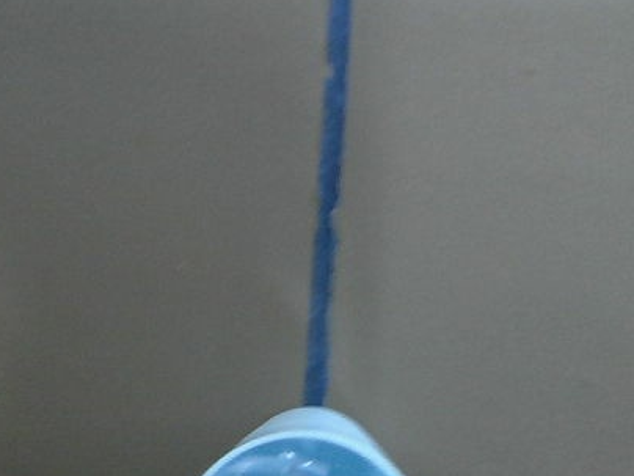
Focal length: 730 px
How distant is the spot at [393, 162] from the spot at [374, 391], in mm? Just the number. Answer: 92
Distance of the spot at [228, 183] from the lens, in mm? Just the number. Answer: 297
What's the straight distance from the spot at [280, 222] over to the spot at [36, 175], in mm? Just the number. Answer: 104
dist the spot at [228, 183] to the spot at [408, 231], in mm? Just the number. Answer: 76
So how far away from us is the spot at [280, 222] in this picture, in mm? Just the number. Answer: 297
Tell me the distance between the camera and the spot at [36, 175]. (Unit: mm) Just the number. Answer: 298
